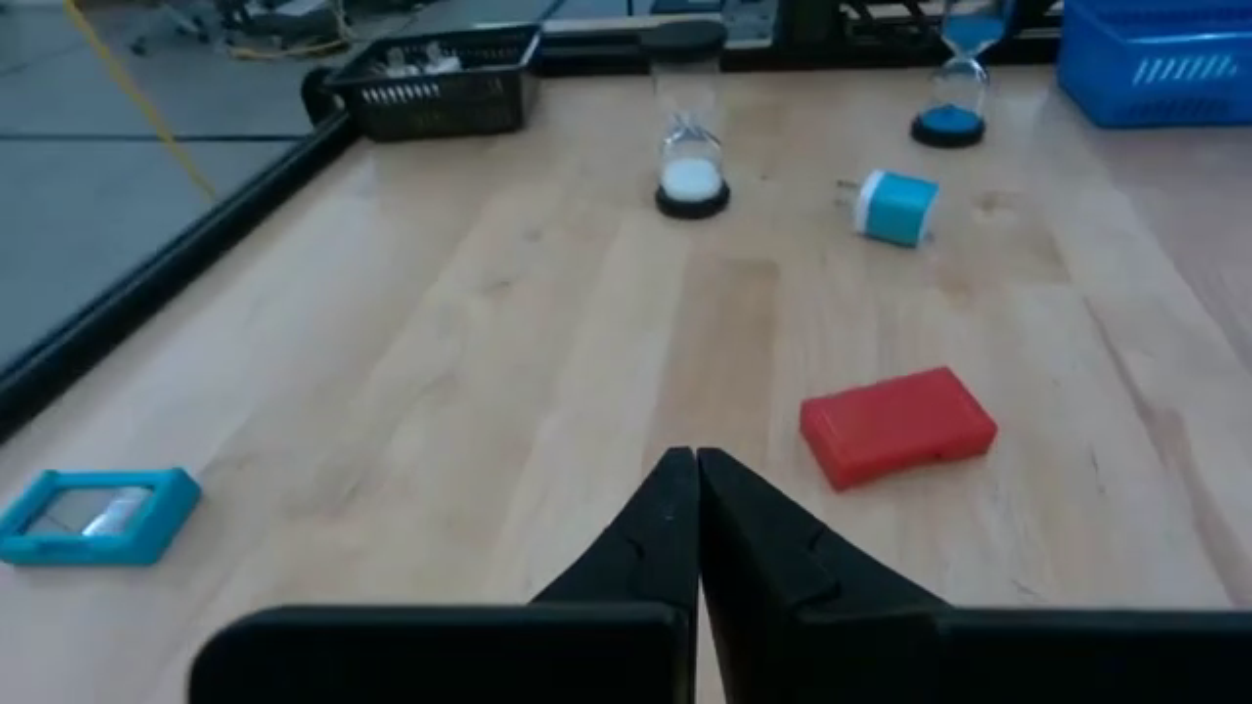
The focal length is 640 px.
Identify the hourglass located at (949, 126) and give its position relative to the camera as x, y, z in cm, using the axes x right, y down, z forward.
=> (20.6, -15.1, 40.7)
